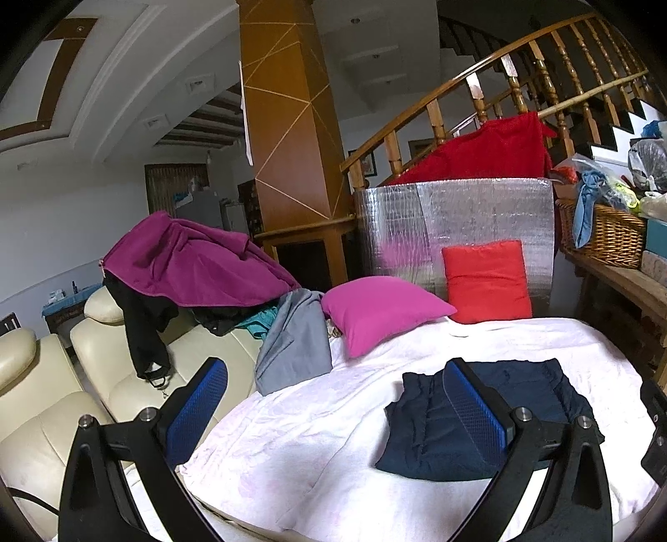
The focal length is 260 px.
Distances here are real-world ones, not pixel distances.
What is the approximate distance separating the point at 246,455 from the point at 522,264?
4.297 ft

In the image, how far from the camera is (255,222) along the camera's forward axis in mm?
4963

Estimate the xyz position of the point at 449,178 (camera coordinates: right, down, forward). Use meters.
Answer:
(0.552, -0.508, 1.052)

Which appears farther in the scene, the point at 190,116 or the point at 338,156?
the point at 190,116

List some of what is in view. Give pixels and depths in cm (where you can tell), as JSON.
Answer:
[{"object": "cream sofa", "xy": [37, 416]}, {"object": "grey garment", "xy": [294, 341], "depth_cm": 87.9}]

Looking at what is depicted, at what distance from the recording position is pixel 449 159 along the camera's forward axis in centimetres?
102.4

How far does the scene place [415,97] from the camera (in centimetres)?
347.1

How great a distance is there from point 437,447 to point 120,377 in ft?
2.745

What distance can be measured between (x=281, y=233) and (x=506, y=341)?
1092 mm

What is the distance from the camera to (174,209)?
12.513 feet

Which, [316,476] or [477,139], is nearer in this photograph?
[316,476]

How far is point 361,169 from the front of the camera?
126.6 centimetres

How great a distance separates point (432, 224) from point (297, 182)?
2.246 ft

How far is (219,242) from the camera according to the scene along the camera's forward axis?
85.1 centimetres

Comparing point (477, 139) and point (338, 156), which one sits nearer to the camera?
point (477, 139)

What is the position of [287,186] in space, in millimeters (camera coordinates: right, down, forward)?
(-219, -474, 1155)

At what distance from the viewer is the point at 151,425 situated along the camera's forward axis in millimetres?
63

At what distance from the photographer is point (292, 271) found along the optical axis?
4.225ft
